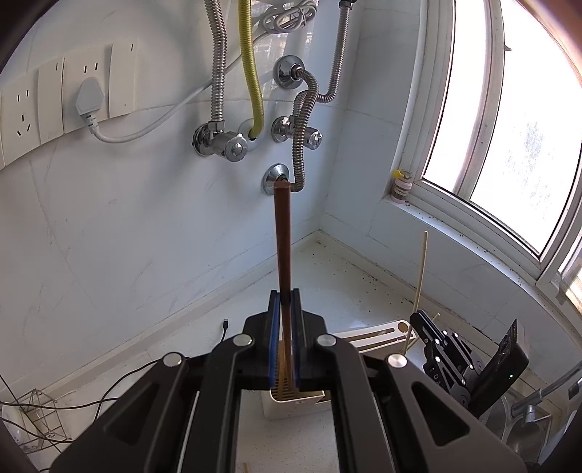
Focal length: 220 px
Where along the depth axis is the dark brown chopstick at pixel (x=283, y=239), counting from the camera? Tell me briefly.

The range from the camera to the dark brown chopstick at pixel (x=283, y=239) is 0.096m.

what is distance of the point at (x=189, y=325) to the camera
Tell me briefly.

Looking through the camera, the point at (x=189, y=325) is about 0.417m away.

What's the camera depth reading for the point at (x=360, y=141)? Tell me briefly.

From the lens, the point at (x=360, y=141) is about 0.481m away.

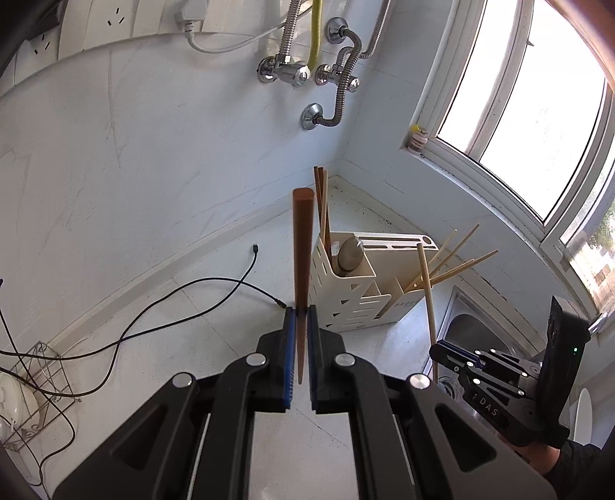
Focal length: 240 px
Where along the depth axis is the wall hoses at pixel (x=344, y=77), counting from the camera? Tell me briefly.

The range from the camera to the wall hoses at pixel (x=344, y=77) is 0.309m.

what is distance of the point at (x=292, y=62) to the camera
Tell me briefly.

Looking through the camera, the point at (x=292, y=62) is about 0.299m away.

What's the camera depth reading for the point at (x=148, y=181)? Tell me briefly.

From the lens, the point at (x=148, y=181) is about 0.264m away.

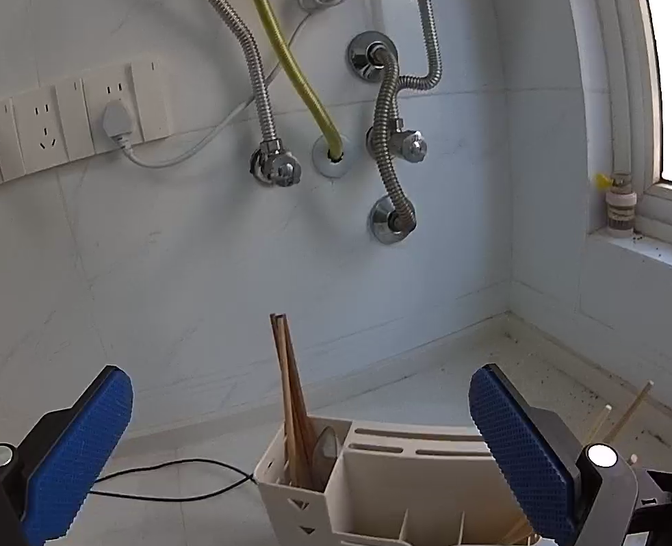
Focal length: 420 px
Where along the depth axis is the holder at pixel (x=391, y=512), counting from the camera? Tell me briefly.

The range from the camera to the holder at pixel (x=391, y=512) is 0.307m.

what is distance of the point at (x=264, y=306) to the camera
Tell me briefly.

Looking through the camera, the point at (x=264, y=306) is about 0.522m away.

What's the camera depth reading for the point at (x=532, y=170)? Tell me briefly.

From the lens, the point at (x=532, y=170) is about 0.557m away.

